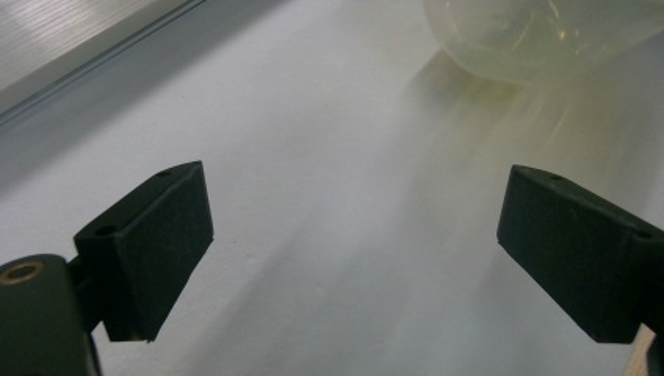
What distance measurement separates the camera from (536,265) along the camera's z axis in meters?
0.09

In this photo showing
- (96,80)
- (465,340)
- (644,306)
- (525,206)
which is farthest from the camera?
(96,80)

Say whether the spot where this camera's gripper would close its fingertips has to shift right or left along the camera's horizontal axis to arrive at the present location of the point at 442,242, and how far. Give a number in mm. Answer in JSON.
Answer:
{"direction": "right", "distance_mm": 34}

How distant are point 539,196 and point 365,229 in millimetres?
67

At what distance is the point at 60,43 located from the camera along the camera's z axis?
0.17 metres

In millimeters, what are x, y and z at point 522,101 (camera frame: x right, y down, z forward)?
(95, -44, 170)

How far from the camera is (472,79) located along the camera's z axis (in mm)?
178

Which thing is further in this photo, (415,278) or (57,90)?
(57,90)

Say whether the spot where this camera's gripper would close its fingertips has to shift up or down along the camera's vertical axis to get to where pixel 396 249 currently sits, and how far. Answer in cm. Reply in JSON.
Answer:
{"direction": "down", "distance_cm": 2.2}

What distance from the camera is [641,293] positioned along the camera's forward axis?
0.208ft

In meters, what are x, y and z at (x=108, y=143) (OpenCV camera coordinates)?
(-0.107, -0.022, 0.162)

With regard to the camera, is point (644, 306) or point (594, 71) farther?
point (594, 71)

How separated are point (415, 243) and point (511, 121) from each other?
0.267ft

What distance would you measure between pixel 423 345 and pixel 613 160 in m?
0.12

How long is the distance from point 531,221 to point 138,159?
15.9 cm

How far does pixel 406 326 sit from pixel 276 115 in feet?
0.37

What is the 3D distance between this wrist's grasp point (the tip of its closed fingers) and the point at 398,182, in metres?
0.04

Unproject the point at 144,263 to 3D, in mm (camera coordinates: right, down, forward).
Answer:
(-37, 15, 68)

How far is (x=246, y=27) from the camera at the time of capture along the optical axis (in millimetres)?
202

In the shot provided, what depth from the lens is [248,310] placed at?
0.403 ft

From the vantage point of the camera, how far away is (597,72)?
179 mm

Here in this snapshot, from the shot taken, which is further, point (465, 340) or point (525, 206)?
point (465, 340)

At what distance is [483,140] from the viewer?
15.8 cm

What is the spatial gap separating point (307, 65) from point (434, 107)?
0.07 metres

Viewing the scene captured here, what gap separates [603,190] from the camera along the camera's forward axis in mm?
144

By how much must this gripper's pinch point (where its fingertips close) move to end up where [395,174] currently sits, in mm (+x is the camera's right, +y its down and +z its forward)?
(18, -8, 38)

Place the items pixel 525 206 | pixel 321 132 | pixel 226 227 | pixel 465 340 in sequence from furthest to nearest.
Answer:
pixel 321 132 > pixel 226 227 > pixel 465 340 > pixel 525 206
